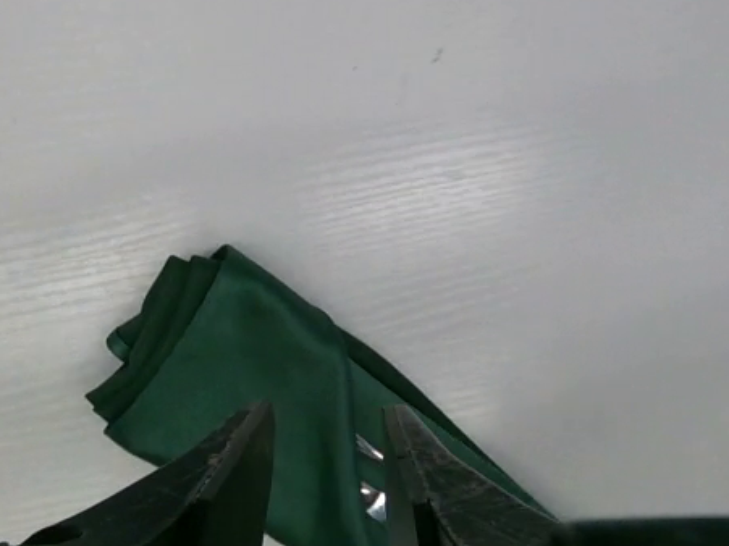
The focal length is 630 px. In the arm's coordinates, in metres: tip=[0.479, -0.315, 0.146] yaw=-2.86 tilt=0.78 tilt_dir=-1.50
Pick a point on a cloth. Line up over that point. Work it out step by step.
Cloth: at (222, 338)
Spot straight below the gripper: (283, 354)
Gap right in the picture ~ -0.024 m
Gap up in the picture ~ 0.007 m
Picture right, in the arm's axes = (cos(yaw), sin(yaw)) = (cos(-2.86), sin(-2.86)) = (-0.961, -0.278)
Picture up, in the arm's axes = (-sin(yaw), cos(yaw)) = (0.278, -0.961)
Move = gap right * picture right + gap up * picture up = -0.024 * (-0.961, -0.278) + 0.007 * (0.278, -0.961) = (0.025, 0.000) m
Target = tip + move = (0.479, -0.315) + (0.025, 0.000) = (0.504, -0.315) m
Length of the move = sqrt(0.025**2 + 0.000**2) = 0.025 m
Lined up to begin with (within 0.02 m)? 0.025 >= 0.02, so no
